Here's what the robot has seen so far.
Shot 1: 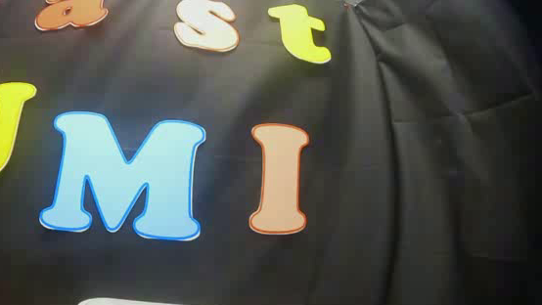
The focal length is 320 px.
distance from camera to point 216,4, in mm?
903 millimetres
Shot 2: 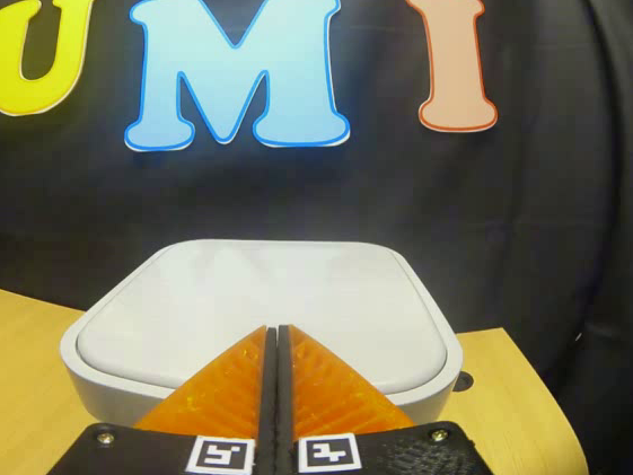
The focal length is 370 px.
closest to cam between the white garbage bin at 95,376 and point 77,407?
the white garbage bin at 95,376
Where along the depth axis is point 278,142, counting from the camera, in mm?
537 millimetres
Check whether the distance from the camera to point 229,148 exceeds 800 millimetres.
no
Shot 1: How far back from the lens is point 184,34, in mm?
817 millimetres
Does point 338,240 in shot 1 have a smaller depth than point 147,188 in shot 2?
no
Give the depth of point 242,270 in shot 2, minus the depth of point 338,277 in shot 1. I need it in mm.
-529 millimetres
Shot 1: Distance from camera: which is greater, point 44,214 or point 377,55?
point 377,55
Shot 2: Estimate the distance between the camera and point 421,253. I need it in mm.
618 millimetres
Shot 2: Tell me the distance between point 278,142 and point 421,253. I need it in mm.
325 millimetres
